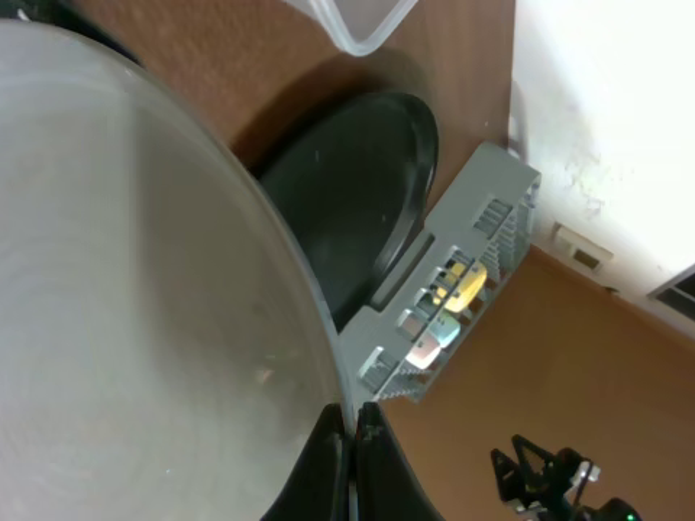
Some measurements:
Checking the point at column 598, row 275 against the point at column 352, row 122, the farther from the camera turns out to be the point at column 598, row 275.
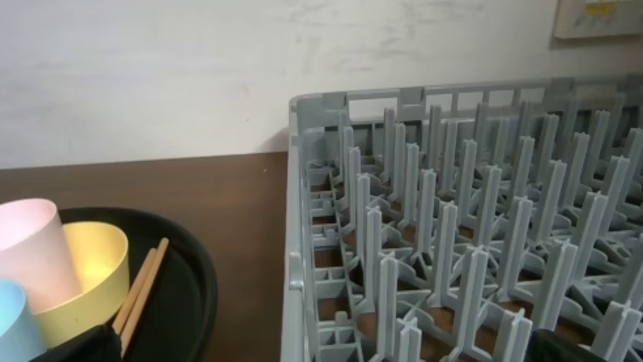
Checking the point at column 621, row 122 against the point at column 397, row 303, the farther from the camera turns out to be the point at column 621, row 122.
